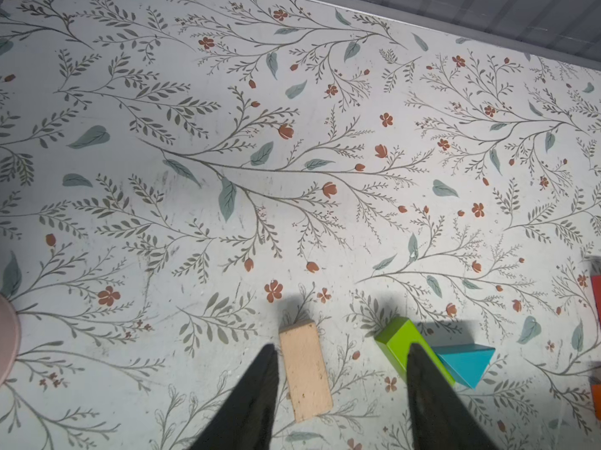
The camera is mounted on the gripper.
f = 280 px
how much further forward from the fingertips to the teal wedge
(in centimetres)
9.1 centimeters
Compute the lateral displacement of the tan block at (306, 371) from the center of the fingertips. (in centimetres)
left 2.6 centimeters
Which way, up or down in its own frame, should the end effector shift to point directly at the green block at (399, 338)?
down
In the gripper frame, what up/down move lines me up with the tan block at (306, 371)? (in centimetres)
down 11.6 centimeters
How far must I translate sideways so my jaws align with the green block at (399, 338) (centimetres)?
right 4.8 centimeters
